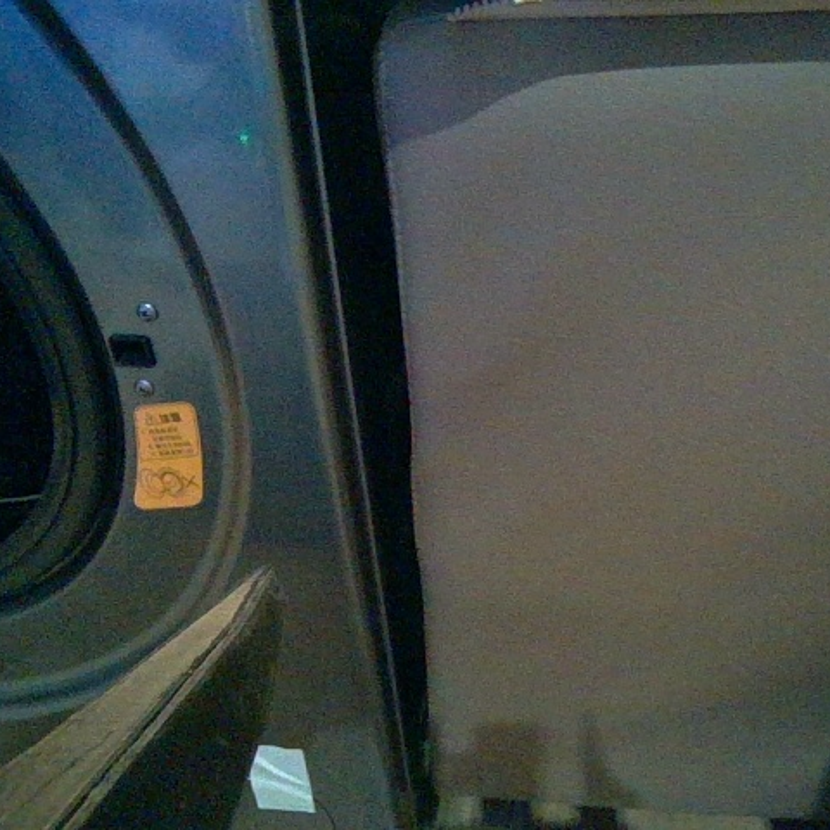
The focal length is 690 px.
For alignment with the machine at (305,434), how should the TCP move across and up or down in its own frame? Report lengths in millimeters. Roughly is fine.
left: 95 mm; down: 94 mm

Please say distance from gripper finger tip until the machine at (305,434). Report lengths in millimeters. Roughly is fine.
237 mm

